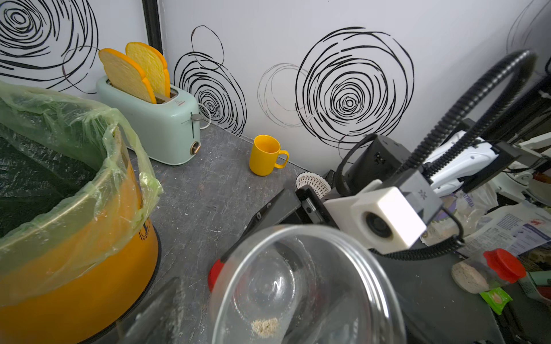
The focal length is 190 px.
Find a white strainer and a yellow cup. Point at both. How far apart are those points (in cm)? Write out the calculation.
White strainer: at (307, 178), depth ≈ 58.9 cm
Yellow cup: at (261, 165), depth ≈ 57.9 cm
Gap across the image ≈ 14.4 cm
Depth gap = 58.9 − 57.9 = 1.0 cm
Distance = √(gap across the image² + depth gap²) = √(14.4² + 1.0²) = 14.4 cm
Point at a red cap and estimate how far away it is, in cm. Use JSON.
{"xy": [498, 263], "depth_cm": 46.2}
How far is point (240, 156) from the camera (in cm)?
65.0
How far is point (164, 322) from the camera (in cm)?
8.0
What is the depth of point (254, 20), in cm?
53.4
